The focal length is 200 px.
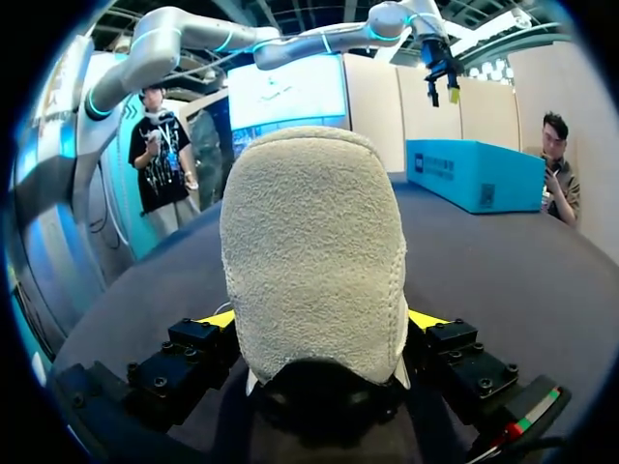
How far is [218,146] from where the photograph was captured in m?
1.942

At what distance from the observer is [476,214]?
314 millimetres

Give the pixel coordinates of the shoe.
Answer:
(315, 242)

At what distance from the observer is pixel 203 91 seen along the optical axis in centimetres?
181.8

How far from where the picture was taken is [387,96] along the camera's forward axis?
165.1 centimetres

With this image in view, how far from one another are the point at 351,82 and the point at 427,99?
91.0cm

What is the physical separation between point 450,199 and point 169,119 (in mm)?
1551

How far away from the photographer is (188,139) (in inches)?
45.85

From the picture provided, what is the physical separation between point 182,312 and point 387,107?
87.97 inches

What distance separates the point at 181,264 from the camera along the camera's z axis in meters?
0.244

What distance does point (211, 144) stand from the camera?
6.354 feet

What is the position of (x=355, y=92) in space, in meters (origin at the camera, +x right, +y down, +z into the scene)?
(0.305, -1.379, 1.558)

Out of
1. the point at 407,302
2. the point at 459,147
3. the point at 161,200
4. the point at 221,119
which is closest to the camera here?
the point at 407,302

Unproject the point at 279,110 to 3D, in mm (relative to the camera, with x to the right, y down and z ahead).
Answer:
(-386, -1109, 1501)

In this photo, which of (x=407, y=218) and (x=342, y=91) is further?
(x=342, y=91)

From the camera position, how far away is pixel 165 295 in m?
0.179

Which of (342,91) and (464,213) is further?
(342,91)

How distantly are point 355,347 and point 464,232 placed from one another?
292 mm
